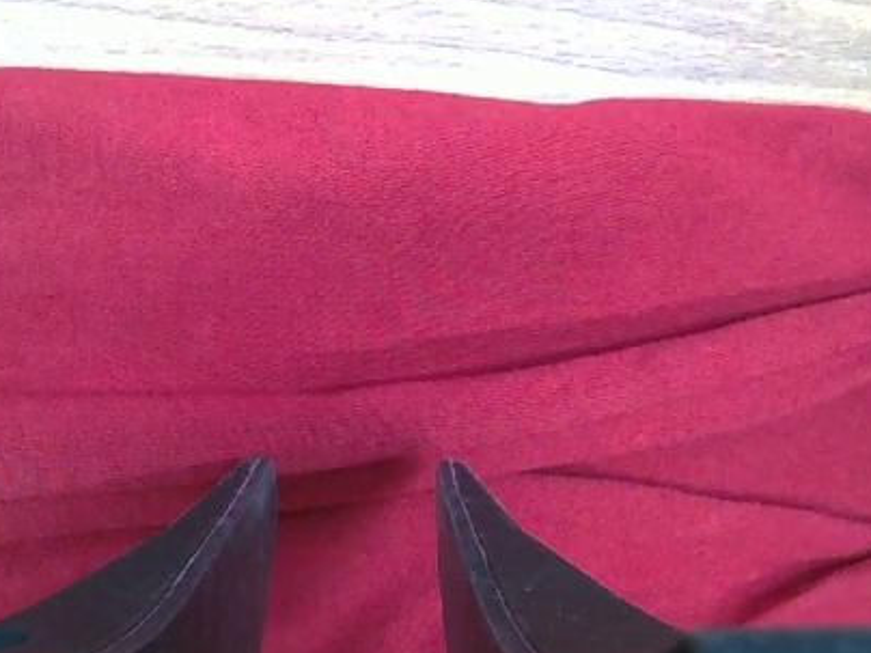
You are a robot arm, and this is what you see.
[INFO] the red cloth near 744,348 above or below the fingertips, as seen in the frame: above
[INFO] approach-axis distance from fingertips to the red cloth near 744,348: 4.3 cm
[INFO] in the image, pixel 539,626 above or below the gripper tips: below
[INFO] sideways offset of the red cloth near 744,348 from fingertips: 8.5 cm right
